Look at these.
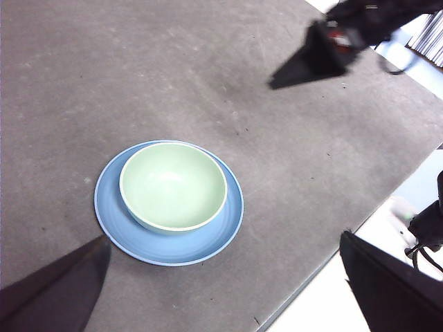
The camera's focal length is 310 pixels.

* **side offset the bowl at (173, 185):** 78 millimetres to the left
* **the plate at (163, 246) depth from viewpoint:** 399 millimetres
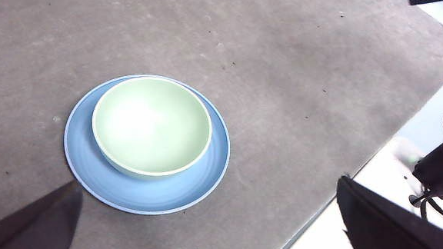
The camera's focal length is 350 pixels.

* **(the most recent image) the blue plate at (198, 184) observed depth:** 420 millimetres
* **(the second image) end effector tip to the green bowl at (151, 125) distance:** 340 millimetres
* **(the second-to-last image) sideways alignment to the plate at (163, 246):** 81 millimetres to the left
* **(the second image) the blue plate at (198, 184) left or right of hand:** left
